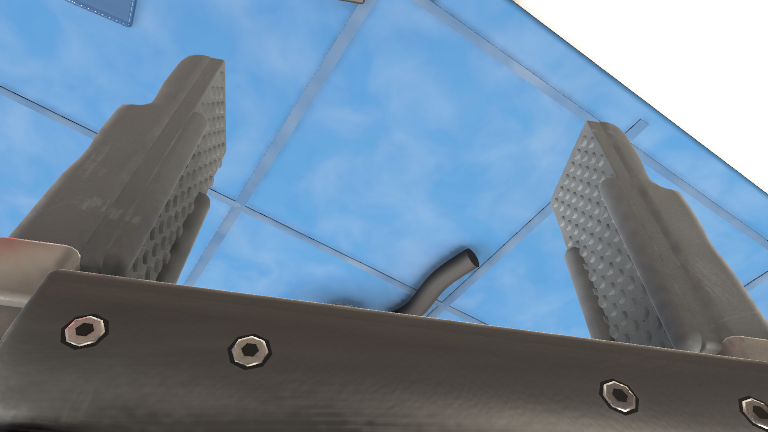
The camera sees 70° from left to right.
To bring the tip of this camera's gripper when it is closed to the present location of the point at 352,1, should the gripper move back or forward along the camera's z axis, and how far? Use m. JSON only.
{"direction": "forward", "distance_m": 0.177}

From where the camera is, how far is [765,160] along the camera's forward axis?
0.407 metres

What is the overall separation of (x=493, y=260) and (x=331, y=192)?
0.149 metres

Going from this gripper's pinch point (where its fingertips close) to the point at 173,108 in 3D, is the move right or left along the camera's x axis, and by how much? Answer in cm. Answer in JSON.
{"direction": "left", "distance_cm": 4.9}

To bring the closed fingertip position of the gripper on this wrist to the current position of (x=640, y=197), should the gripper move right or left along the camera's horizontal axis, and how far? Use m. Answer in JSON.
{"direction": "right", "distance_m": 0.051}

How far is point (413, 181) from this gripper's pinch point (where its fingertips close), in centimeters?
26.5

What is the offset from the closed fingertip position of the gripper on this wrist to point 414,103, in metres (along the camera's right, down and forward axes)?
(0.016, -0.055, 0.224)

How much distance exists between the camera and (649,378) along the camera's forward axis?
2.67 inches

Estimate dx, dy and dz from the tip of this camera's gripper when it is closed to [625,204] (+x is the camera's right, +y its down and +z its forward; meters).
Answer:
(0.047, 0.020, -0.034)

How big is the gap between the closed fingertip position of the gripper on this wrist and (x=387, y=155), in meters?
0.252

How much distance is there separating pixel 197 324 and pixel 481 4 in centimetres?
31.6

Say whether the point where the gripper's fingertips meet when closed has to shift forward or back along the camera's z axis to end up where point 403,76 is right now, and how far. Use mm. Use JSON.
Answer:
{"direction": "forward", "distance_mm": 212}

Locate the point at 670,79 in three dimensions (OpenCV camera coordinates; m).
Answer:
(0.192, -0.091, 0.369)

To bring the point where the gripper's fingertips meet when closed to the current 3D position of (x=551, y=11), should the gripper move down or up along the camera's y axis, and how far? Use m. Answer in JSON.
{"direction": "up", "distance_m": 0.105}

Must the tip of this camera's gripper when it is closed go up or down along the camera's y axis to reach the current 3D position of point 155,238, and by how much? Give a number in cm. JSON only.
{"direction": "down", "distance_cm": 2.6}

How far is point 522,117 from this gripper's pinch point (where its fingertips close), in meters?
0.251

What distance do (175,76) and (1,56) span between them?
12.52 inches

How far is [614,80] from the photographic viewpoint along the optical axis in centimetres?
36.4

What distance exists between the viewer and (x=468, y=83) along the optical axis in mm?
366

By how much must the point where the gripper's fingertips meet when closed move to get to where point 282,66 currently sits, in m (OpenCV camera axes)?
(-0.071, -0.076, 0.209)
